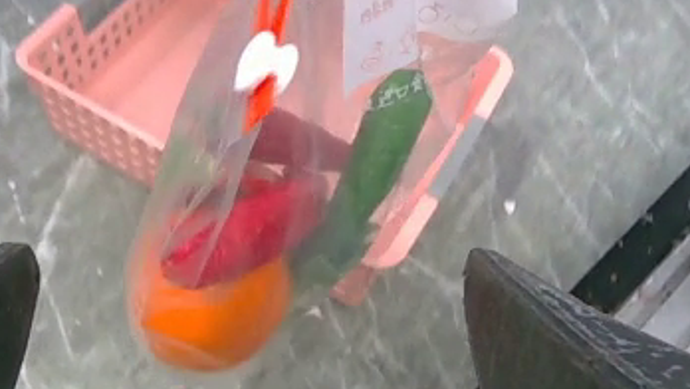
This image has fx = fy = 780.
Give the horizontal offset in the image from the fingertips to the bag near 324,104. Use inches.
0.5 in to the right.
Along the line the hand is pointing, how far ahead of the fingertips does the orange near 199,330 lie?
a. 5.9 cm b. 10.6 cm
a.
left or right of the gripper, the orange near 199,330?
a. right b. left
b.
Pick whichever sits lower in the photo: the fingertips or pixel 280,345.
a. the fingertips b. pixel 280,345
b.
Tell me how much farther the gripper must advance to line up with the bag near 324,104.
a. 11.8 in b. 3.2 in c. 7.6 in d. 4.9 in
d.
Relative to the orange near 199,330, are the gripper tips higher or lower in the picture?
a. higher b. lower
a.
